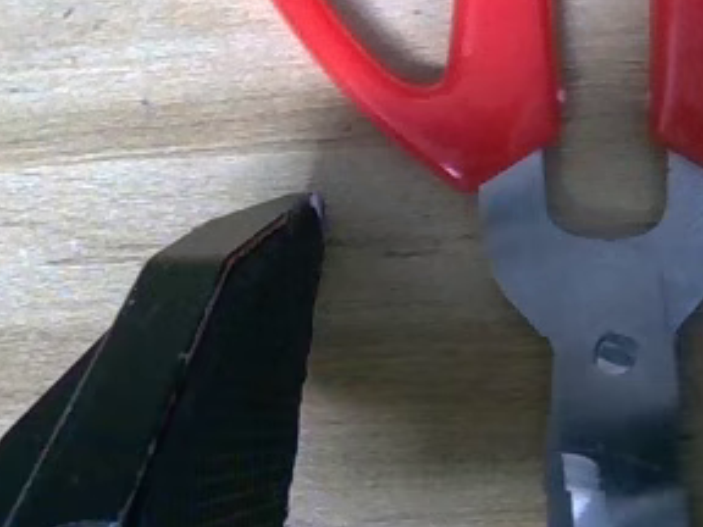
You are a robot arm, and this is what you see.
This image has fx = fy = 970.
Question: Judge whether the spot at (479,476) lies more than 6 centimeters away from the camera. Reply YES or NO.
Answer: YES

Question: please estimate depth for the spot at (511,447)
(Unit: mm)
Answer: Approximately 104 millimeters.

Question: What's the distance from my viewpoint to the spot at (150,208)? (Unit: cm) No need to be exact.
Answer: It's 11 centimeters away.

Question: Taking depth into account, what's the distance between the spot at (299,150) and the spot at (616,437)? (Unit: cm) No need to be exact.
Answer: They're about 5 centimeters apart.

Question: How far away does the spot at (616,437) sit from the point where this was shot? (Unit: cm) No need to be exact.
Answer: Maybe 10 centimeters.

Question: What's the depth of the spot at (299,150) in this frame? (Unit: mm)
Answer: Roughly 109 millimeters.

